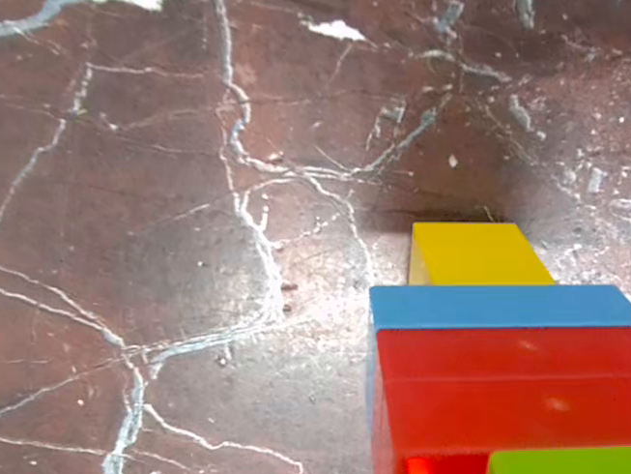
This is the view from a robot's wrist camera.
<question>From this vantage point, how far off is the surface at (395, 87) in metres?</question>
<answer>About 0.186 m</answer>
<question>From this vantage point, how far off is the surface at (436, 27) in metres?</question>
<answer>About 0.179 m</answer>
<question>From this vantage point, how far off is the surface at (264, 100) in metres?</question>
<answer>About 0.190 m</answer>
